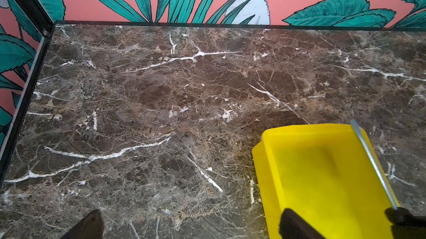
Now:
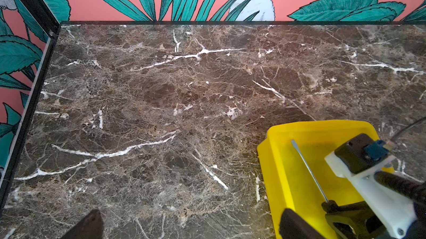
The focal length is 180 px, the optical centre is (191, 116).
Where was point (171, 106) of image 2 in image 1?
[167, 108]
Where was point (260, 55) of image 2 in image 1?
[255, 58]
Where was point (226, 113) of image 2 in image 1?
[221, 115]
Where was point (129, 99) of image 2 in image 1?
[124, 100]
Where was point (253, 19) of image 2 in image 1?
[249, 22]
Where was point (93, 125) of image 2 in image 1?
[87, 126]
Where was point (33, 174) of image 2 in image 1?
[24, 177]
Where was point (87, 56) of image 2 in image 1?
[81, 57]
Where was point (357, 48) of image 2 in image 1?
[349, 53]
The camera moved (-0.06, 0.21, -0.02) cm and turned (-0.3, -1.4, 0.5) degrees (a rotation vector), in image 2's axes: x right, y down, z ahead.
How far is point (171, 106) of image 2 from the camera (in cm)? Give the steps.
Same point in image 1: (167, 108)
Lens distortion: small
Without the rotation = (167, 108) rotated by (0.3, 1.4, -0.5) degrees = (171, 107)
Parallax in y = 107 - 106 = 1 px, too small to triangulate
Depth by eye ≈ 37.0 cm
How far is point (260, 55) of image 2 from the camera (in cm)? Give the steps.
Same point in image 1: (255, 58)
Lens distortion: small
Without the rotation = (255, 58) rotated by (0.3, 1.4, -0.5) degrees = (260, 56)
Parallax in y = 56 - 55 = 1 px, too small to triangulate
Depth by eye ≈ 44.2 cm
